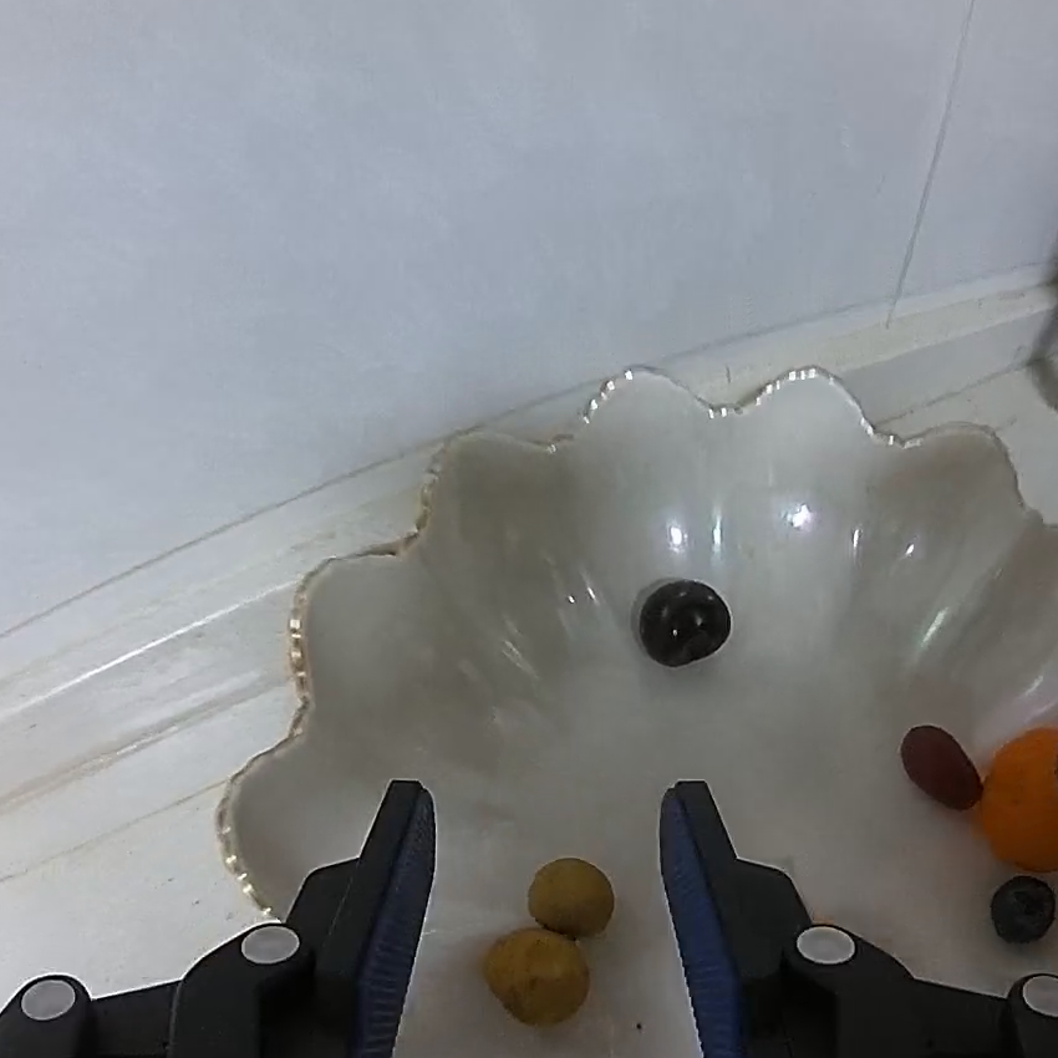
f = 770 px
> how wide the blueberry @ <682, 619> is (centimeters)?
3.0cm
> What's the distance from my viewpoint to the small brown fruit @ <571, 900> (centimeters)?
19.6cm
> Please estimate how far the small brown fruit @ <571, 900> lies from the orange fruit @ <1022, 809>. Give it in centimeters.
13.6cm
